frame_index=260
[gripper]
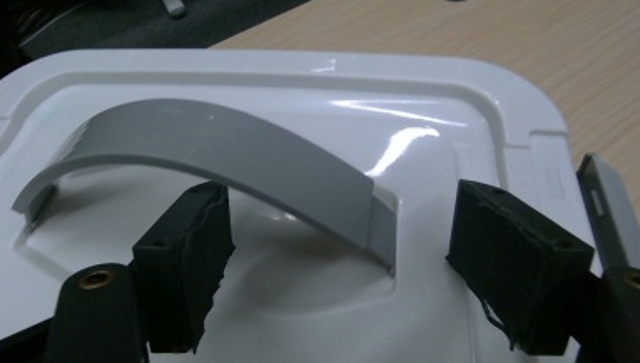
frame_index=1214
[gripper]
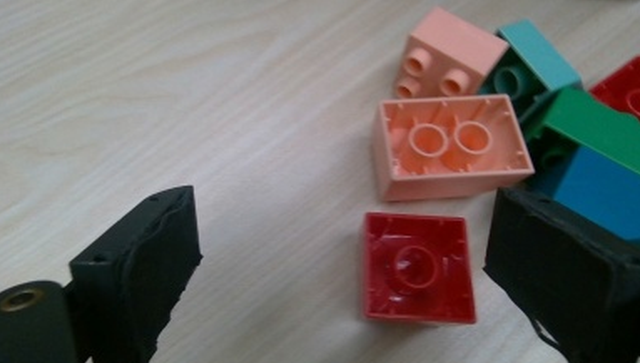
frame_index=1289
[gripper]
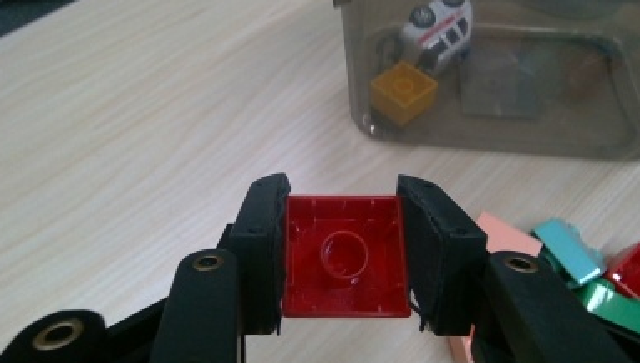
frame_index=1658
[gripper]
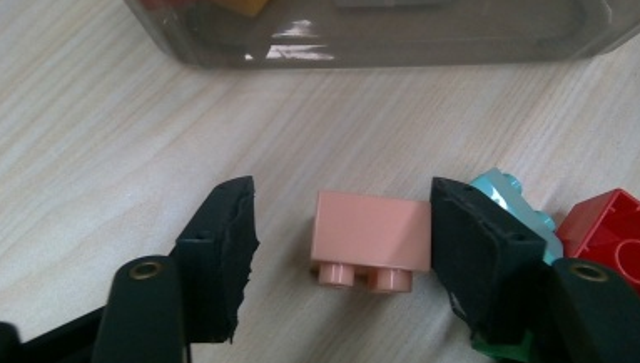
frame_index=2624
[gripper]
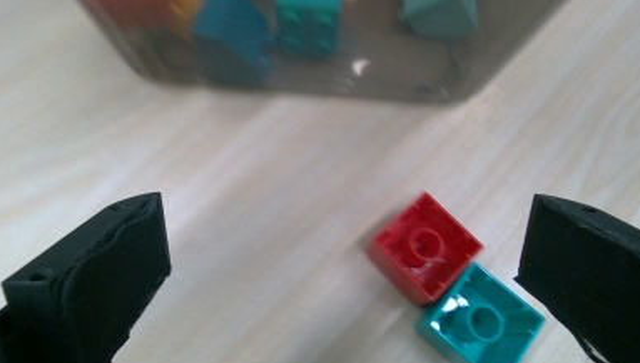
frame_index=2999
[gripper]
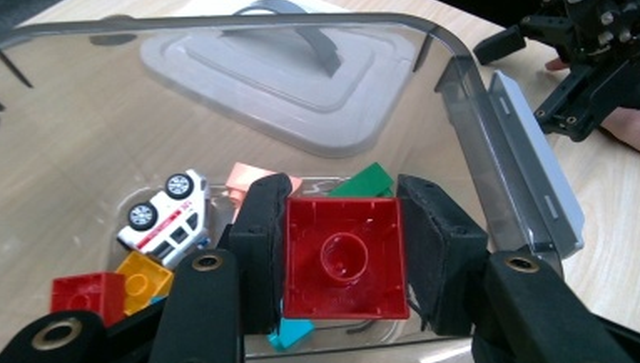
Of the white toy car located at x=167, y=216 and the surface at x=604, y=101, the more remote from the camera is the surface at x=604, y=101.
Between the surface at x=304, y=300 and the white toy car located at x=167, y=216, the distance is 15.4 cm.
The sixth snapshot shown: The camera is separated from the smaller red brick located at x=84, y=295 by 18.8 cm.
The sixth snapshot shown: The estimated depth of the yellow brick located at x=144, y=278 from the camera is 21.3 cm.
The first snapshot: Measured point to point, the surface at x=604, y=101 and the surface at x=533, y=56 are 7.1 cm apart.
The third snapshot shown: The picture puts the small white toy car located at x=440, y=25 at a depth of 24.8 cm.
